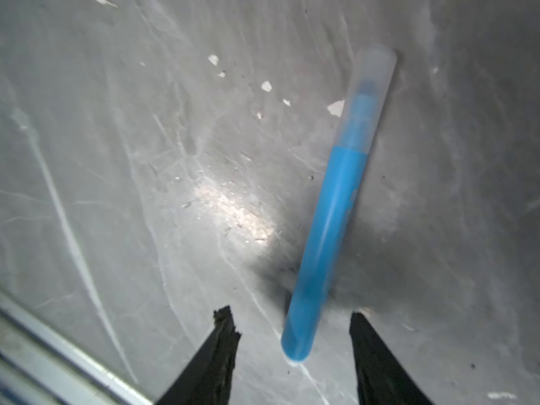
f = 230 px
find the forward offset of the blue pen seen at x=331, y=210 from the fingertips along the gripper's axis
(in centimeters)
~1.8 cm
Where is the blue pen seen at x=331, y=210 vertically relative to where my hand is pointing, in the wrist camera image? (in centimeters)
up 4.2 cm
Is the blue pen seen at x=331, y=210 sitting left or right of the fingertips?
right
